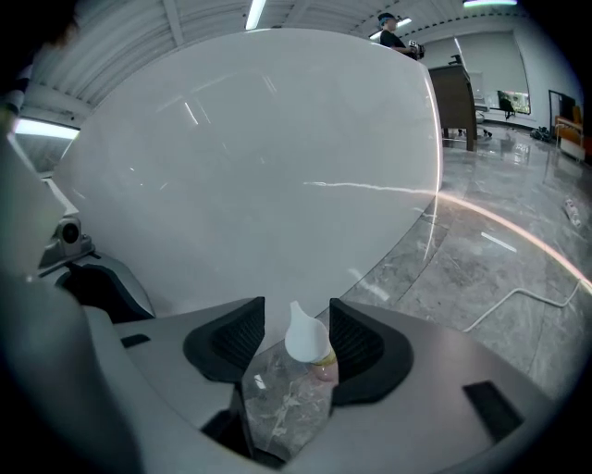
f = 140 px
**Question:** How much distance separates the camera from the spot at pixel 363,191? Round it.
**Answer:** 26 cm

**Question:** Along the viewing direction, how far away is the spot at pixel 415,145? Round it.
**Answer:** 29 cm

**Question:** What is the distance between the camera and the spot at pixel 383,187? Round it.
**Answer:** 29 cm

